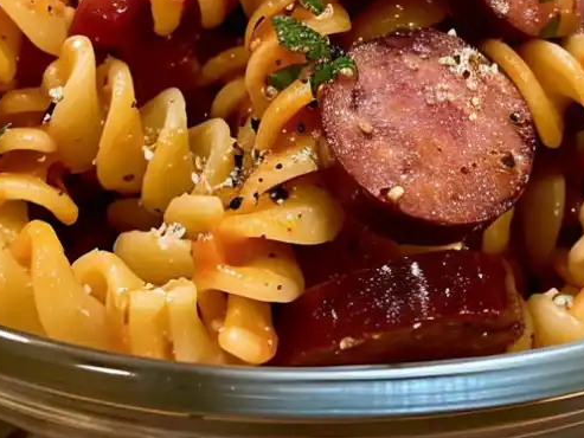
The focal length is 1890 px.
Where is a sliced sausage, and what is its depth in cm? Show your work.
Pixel: (404, 313)
Edge pixels: (278, 333), (514, 296)
Apparent size = sqrt((514 - 278)^2 + (333 - 296)^2) = 239 px
Actual size: about 3.0 cm
Distance from the camera = focal length * actual size / apparent size = 1890 * 3.0 / 239 = 23.7 cm
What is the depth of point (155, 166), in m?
0.266
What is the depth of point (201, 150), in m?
0.276
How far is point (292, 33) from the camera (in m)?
0.259
